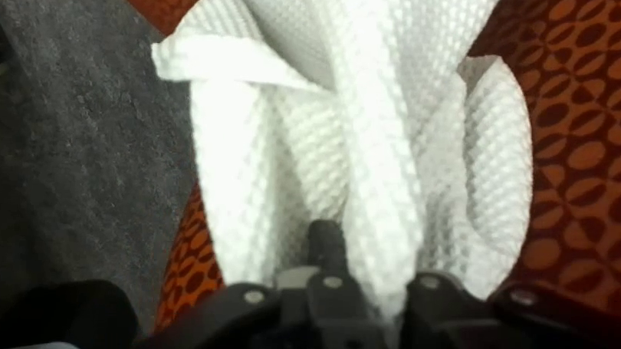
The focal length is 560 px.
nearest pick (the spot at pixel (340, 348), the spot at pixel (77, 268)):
the spot at pixel (340, 348)
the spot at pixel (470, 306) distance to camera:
4.8 inches
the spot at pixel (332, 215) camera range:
6.7 inches
